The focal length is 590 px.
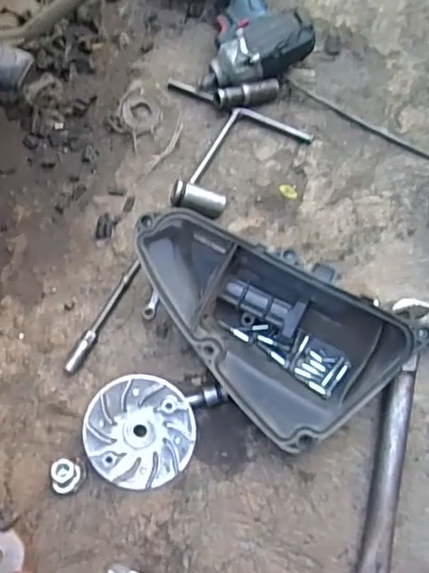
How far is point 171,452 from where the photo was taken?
591mm

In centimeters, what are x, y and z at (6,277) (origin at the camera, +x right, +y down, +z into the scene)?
(-23.6, -1.0, 66.3)

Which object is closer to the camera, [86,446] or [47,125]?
[86,446]

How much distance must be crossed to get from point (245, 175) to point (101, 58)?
0.826 feet

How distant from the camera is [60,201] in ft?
2.290

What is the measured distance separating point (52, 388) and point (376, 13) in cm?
61.8

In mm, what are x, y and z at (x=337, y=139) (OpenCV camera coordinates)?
(147, -176, 721)

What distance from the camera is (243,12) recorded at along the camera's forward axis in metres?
0.732

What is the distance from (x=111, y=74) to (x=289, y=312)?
39.4cm

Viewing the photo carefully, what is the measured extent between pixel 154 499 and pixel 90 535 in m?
0.070

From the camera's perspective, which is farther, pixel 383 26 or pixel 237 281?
pixel 383 26

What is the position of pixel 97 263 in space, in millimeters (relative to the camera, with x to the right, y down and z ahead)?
(-134, -25, 668)

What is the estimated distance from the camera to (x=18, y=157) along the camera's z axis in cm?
71.5

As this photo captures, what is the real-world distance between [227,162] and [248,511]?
390 millimetres

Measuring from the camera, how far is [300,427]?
0.579 metres

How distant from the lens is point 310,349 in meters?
0.628

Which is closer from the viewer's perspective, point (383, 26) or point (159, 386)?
point (159, 386)

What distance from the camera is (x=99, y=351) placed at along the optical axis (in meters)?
0.633

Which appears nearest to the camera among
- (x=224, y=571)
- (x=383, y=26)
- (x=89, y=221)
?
(x=224, y=571)

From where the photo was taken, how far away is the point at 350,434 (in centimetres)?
61.9

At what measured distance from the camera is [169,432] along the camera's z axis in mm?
593

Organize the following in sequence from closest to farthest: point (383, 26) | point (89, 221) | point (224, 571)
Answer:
point (224, 571) < point (89, 221) < point (383, 26)

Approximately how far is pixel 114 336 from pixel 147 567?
0.232 m
